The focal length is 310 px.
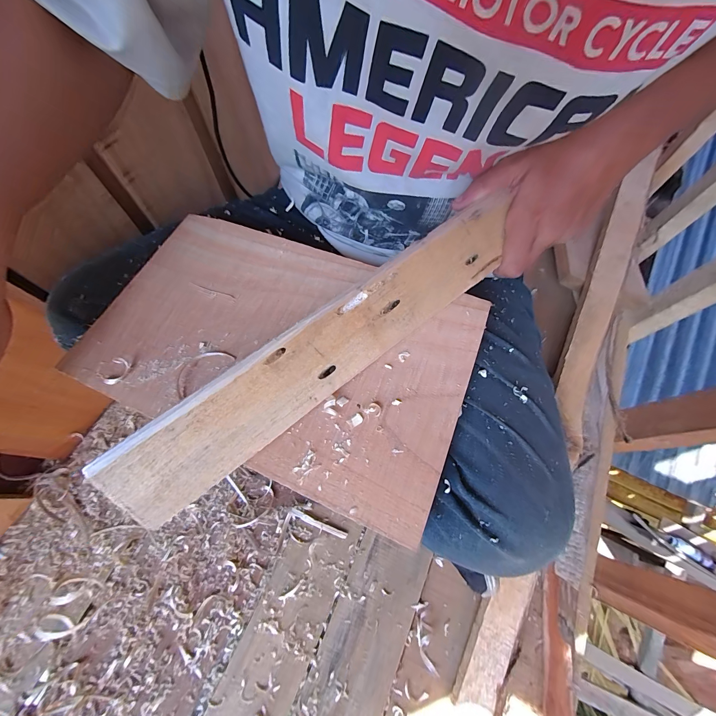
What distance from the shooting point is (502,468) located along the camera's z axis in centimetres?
22.3

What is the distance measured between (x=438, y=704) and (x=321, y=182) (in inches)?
22.66

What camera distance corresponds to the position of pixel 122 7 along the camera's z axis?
192 millimetres

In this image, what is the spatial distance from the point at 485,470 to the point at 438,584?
0.850 ft

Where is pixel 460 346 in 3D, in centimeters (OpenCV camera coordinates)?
(8.5, -1.0, 25.6)

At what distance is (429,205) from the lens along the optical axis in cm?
29.1

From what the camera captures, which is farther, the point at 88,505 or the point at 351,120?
the point at 88,505

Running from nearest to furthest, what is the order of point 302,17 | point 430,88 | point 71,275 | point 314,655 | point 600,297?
point 302,17 → point 430,88 → point 71,275 → point 314,655 → point 600,297

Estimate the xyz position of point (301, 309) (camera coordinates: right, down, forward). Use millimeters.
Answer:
(-51, -44, 277)

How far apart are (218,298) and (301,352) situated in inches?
4.87

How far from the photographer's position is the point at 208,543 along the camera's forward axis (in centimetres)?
40.1

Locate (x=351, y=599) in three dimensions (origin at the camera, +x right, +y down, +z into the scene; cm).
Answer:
(-0.8, 29.8, 38.0)

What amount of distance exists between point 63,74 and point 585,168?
0.390 meters

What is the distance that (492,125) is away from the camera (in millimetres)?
215

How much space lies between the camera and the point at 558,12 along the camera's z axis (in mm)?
159

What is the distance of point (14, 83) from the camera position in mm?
203

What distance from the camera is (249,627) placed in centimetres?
36.3

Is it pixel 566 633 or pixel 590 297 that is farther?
pixel 590 297

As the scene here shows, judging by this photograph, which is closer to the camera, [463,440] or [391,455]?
[391,455]

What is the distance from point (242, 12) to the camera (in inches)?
7.37

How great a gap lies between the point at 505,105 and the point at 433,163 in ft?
0.204

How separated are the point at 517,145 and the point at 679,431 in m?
0.377

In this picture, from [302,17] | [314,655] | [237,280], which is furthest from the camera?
[314,655]
